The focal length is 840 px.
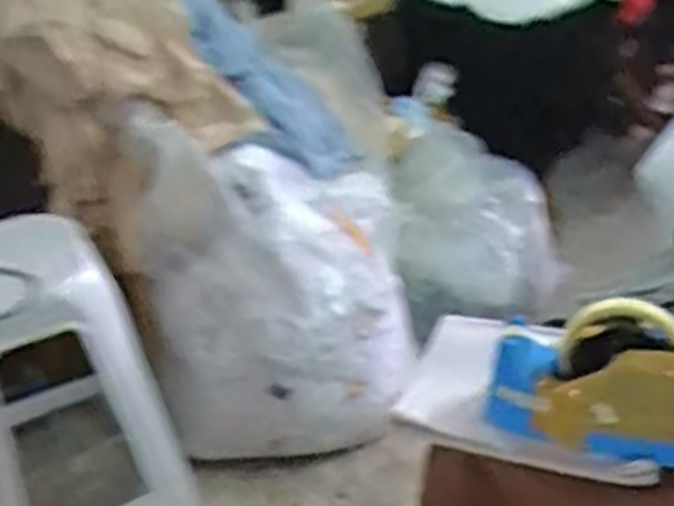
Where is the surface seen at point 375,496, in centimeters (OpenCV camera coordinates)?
(8.0, 50.6, 174.4)

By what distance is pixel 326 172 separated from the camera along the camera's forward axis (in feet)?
6.514

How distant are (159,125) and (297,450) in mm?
765

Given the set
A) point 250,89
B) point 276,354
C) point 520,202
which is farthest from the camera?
point 520,202

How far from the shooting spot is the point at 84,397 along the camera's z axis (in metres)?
1.921

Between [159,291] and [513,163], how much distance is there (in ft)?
3.704

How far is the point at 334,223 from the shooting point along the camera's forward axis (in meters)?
1.677

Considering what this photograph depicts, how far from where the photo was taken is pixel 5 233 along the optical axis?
1576 mm

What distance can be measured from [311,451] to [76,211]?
2.460 feet

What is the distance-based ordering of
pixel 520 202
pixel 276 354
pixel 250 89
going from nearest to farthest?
pixel 276 354, pixel 250 89, pixel 520 202

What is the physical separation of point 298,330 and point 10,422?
0.765 meters

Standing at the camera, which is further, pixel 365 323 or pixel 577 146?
pixel 577 146

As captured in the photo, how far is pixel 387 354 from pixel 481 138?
2.581ft

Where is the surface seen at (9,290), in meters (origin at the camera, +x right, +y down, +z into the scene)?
(-0.562, 0.064, 1.465)

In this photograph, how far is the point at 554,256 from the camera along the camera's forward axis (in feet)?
8.310

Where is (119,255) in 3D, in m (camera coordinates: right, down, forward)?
(-0.440, 0.004, 1.723)

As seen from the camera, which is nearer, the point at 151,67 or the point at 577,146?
the point at 151,67

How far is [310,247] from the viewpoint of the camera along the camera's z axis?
1678 millimetres

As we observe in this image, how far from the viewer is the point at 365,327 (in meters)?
1.753

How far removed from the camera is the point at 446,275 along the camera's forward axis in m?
1.823

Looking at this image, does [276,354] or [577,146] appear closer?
[276,354]

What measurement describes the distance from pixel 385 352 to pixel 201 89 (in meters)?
0.688

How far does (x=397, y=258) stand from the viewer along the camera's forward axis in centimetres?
173.0
